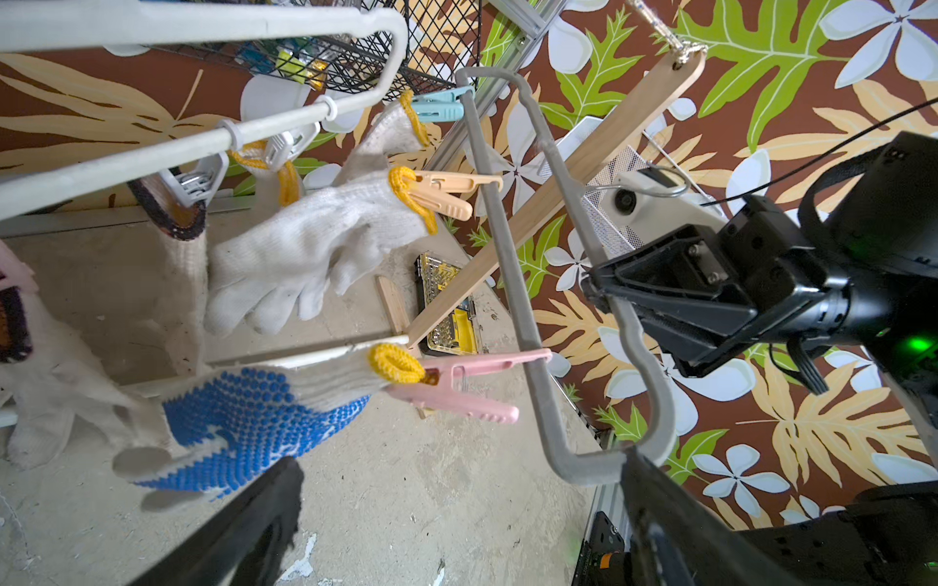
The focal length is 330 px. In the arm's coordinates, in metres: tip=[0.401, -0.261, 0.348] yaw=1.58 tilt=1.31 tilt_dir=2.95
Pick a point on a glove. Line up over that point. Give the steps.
Glove: pixel (327, 239)
Going straight down, the gripper lands at: (235, 579)
Error right in the picture ≈ -0.054 m (measured in the arm's xy plane; from this camera angle, the point appears right of the landing spot)
Error up in the picture ≈ 0.157 m
Picture right, in the arm's axes = (cos(yaw), sin(yaw)) = (cos(1.58), sin(1.58)) = (-0.009, 1.000)
Picture up, in the arm's axes = (-sin(yaw), cos(yaw)) = (-1.000, -0.009)
Move = error right × picture right + error up × picture up = -0.054 × (-0.009, 1.000) + 0.157 × (-1.000, -0.009) = (-0.157, -0.055) m
New position = tip + move = (0.401, -0.261) + (-0.157, -0.055) = (0.244, -0.316) m
Length of the move = √((-0.157)² + (-0.055)²) = 0.166 m
Lined up already (within 0.02 m)? 0.166 ≥ 0.02, so no
